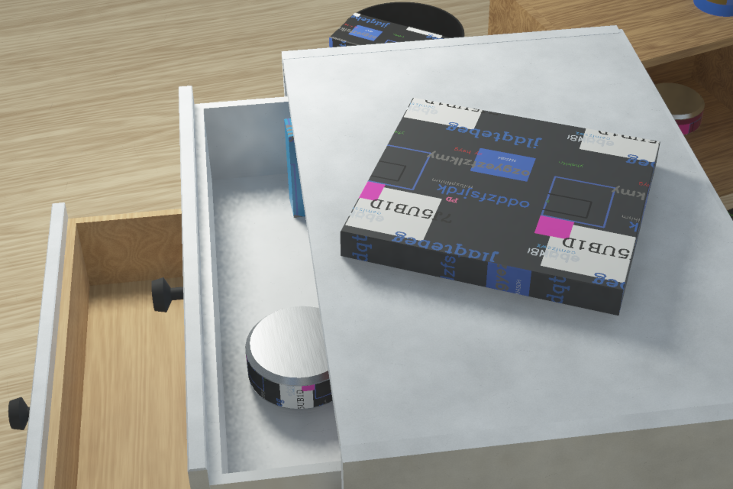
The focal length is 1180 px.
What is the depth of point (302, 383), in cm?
88.0
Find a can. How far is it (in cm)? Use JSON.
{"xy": [289, 359], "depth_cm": 89.4}
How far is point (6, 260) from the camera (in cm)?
141.9
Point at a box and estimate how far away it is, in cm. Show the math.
Pixel: (506, 204)
Opposite edges: (372, 171), (640, 228)
Size in the image = √((640 − 372)² + (228 − 171)²) = 274 px
Physical size ≈ 20.2 cm
Distance from the camera = focal length × physical size ÷ size in the image = 1180 × 20.2 ÷ 274 = 87.0 cm
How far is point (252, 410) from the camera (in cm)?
90.2
